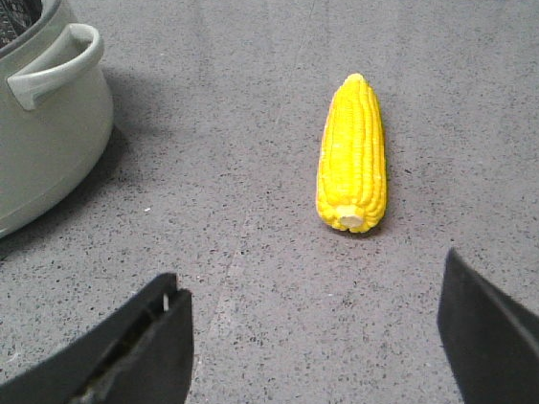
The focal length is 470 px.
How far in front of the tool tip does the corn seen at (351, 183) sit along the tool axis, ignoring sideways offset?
Something like 207 mm.
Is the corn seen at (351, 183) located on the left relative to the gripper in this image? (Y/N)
N
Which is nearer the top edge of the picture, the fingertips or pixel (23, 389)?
The fingertips are nearer the top of the picture than pixel (23, 389).
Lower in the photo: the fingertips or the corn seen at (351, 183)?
In the photo, the fingertips appear lower than the corn seen at (351, 183).
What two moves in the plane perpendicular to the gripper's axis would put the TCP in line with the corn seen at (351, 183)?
Move 29 mm right and 50 mm down.
